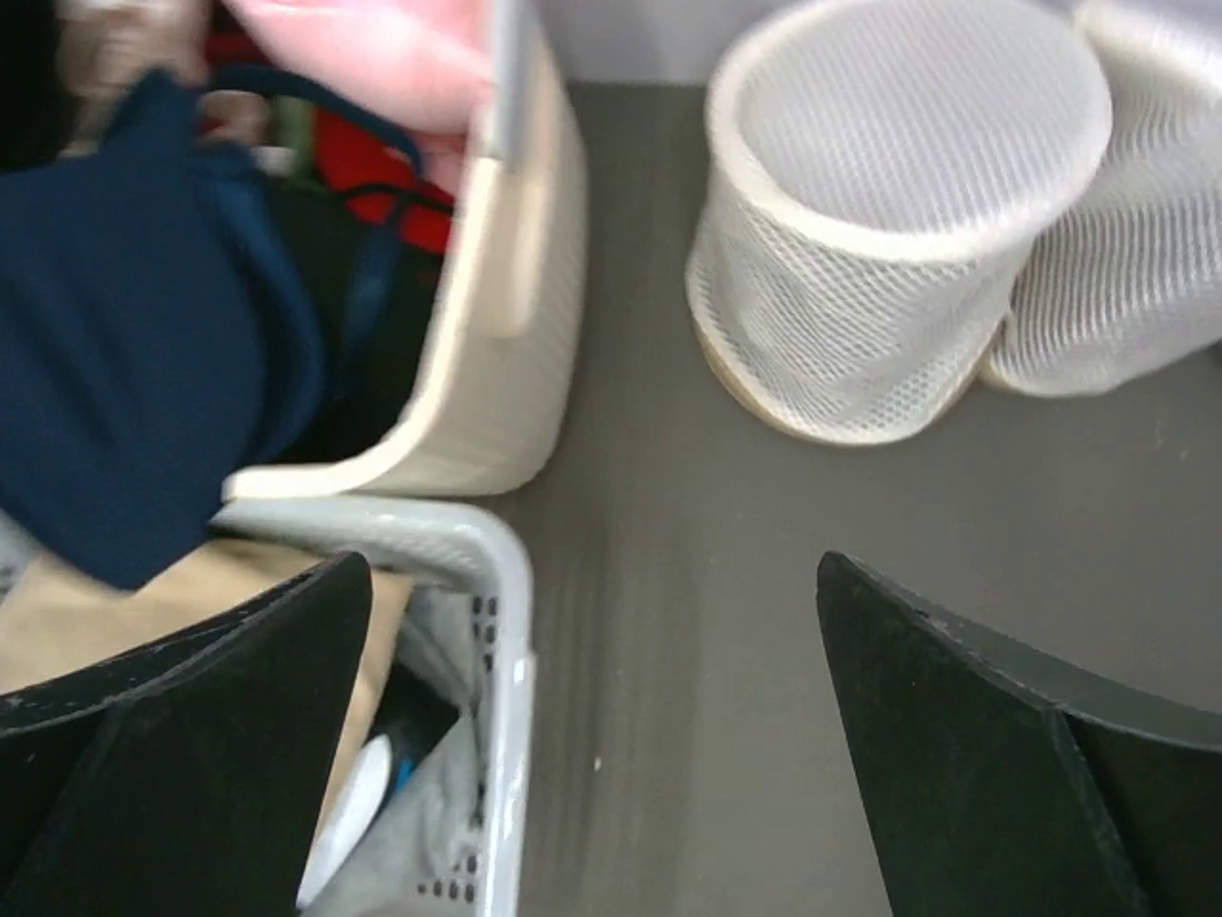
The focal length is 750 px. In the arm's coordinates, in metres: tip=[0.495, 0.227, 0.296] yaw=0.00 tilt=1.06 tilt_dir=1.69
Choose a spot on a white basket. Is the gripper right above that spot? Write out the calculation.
White basket: pixel (478, 430)
Going straight down, the gripper lands at: (695, 587)
Offset right in the image ≈ -0.077 m
Offset up in the image ≈ 0.060 m
Image right, in the arm's axes = (cos(yaw), sin(yaw)) = (cos(0.00), sin(0.00)) = (1.000, 0.000)
Image up, in the arm's axes = (-sin(yaw), cos(yaw)) = (0.000, 1.000)
Move = offset right * image right + offset up * image up = -0.077 * (1.000, 0.000) + 0.060 * (0.000, 1.000) = (-0.077, 0.060) m
Goal = tip + move = (0.495, 0.227) + (-0.077, 0.060) = (0.418, 0.287) m
Distance to move = sqrt((-0.077)^2 + 0.060^2) = 0.098 m
Lined up (within 0.02 m)? 0.098 >= 0.02, so no
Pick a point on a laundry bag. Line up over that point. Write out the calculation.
Laundry bag: pixel (902, 142)
Going straight down, the gripper lands at: (695, 587)
Offset right in the image ≈ 0.093 m
Offset up in the image ≈ 0.170 m
Image right, in the arm's axes = (cos(yaw), sin(yaw)) = (cos(0.00), sin(0.00)) = (1.000, 0.000)
Image up, in the arm's axes = (-sin(yaw), cos(yaw)) = (0.000, 1.000)
Move = offset right * image right + offset up * image up = 0.093 * (1.000, 0.000) + 0.170 * (0.000, 1.000) = (0.093, 0.170) m
Goal = tip + move = (0.495, 0.227) + (0.093, 0.170) = (0.588, 0.397) m
Distance to move = sqrt(0.093^2 + 0.170^2) = 0.194 m
Already lined up (within 0.02 m)? 0.194 >= 0.02, so no
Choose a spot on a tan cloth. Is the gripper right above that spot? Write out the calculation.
Tan cloth: pixel (65, 621)
Going straight down, the gripper lands at: (695, 587)
Offset right in the image ≈ -0.305 m
Offset up in the image ≈ -0.021 m
Image right, in the arm's axes = (cos(yaw), sin(yaw)) = (cos(0.00), sin(0.00)) = (1.000, 0.000)
Image up, in the arm's axes = (-sin(yaw), cos(yaw)) = (0.000, 1.000)
Move = offset right * image right + offset up * image up = -0.305 * (1.000, 0.000) + (-0.021) * (0.000, 1.000) = (-0.305, -0.021) m
Goal = tip + move = (0.495, 0.227) + (-0.305, -0.021) = (0.190, 0.206) m
Distance to move = sqrt((-0.305)^2 + (-0.021)^2) = 0.306 m
Lined up (within 0.02 m)? 0.306 >= 0.02, so no
